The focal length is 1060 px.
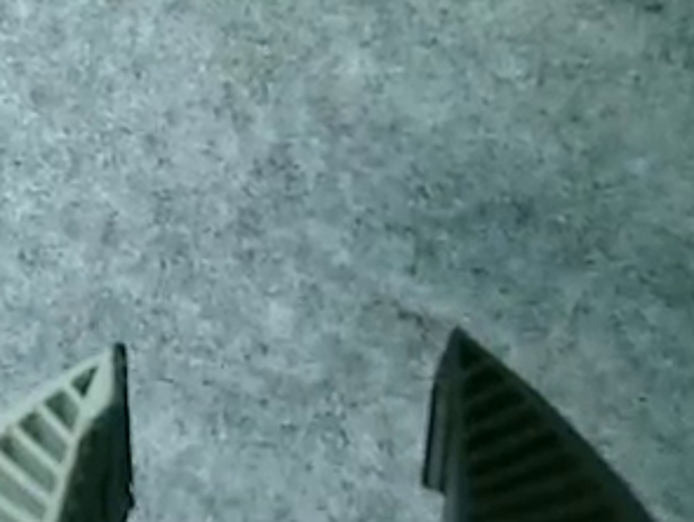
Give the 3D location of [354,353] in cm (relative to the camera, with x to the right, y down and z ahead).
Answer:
(0.1, 1.6, 18.8)

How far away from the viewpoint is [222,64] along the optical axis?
0.184 metres

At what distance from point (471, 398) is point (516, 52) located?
81 mm

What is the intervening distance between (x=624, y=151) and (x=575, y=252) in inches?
0.73

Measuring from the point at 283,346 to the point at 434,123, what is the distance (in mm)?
47

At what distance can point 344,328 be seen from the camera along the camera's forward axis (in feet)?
0.616

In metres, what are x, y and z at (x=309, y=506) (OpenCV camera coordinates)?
(-0.007, 0.044, 0.192)

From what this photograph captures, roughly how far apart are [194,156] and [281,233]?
0.021 metres

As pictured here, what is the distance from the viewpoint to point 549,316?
7.29 inches

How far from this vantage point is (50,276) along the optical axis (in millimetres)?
189

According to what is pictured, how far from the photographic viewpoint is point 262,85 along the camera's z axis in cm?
18.4

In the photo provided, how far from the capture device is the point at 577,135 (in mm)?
181

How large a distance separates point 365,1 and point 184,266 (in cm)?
5.6

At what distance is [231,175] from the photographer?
18.6 centimetres

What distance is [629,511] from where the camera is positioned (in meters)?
0.101

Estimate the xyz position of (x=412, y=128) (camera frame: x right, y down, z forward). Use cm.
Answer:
(1.1, -2.3, 18.3)

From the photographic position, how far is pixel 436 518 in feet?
0.624

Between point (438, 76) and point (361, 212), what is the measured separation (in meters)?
0.027
